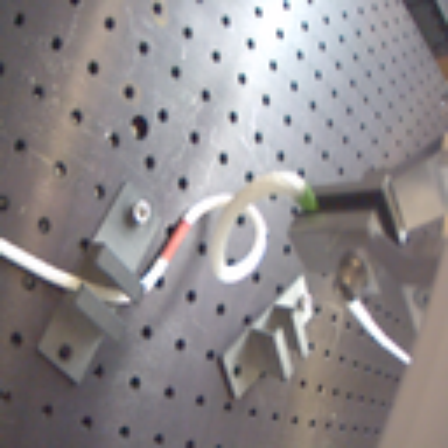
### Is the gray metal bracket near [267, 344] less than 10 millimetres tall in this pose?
no

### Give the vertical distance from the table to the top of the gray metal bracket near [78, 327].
29 millimetres

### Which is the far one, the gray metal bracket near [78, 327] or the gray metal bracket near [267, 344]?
the gray metal bracket near [267, 344]

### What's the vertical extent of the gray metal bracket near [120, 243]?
29 millimetres

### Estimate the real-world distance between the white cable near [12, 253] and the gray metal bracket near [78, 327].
48 millimetres

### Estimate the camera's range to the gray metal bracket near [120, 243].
204 millimetres

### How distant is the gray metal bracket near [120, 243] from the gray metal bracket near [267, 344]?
114 millimetres

